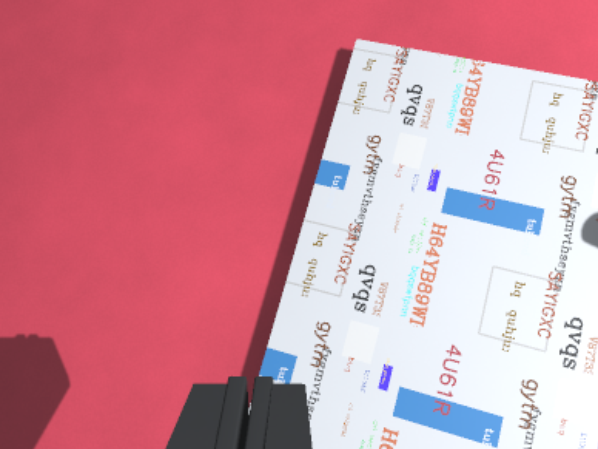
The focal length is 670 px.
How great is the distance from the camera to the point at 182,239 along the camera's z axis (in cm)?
23.9

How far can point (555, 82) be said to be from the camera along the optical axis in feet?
0.690

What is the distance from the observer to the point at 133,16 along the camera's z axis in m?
0.263

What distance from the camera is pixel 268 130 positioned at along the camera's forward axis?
0.790ft

